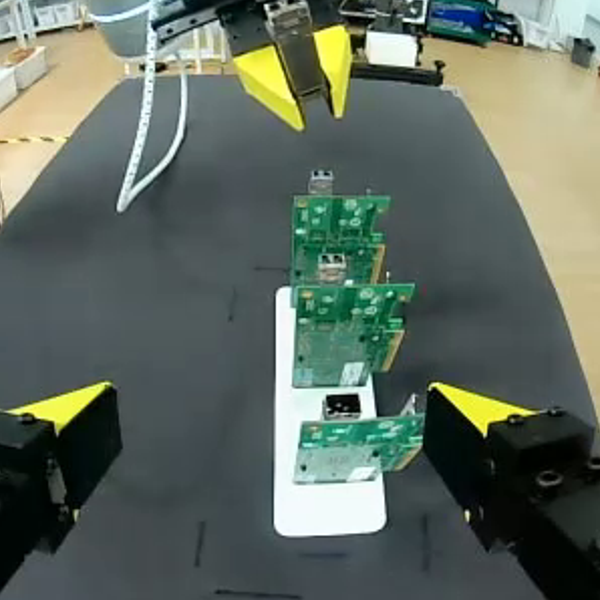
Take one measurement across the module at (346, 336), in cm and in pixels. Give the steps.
Actual span ~ 6.6 cm
Endpoints: (296, 336), (401, 336)
Span in the image = 401 - 296 = 105 px
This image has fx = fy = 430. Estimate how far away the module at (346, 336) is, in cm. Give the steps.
Distance from the camera = focal length * actual span / span in the image = 430 * 6.6 / 105 = 27.0 cm
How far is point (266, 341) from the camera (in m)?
0.37
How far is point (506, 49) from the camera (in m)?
3.29
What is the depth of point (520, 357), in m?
0.35
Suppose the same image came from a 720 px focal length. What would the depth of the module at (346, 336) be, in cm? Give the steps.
Distance from the camera = focal length * actual span / span in the image = 720 * 6.6 / 105 = 45.3 cm
